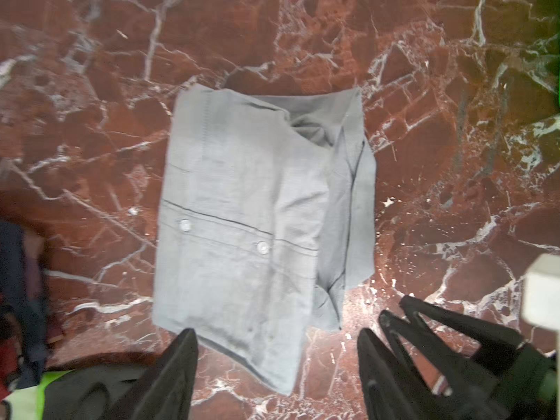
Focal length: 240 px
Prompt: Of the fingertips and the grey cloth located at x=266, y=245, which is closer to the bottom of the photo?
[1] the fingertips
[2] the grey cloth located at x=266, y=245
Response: [1] the fingertips

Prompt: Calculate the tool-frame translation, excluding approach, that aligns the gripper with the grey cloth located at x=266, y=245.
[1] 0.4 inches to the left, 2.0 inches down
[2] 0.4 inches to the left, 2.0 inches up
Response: [1] 0.4 inches to the left, 2.0 inches down

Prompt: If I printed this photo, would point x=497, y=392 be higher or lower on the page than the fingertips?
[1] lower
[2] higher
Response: [1] lower

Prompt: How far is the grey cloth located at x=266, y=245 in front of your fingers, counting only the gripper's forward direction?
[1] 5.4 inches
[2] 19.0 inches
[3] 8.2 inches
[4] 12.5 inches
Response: [1] 5.4 inches

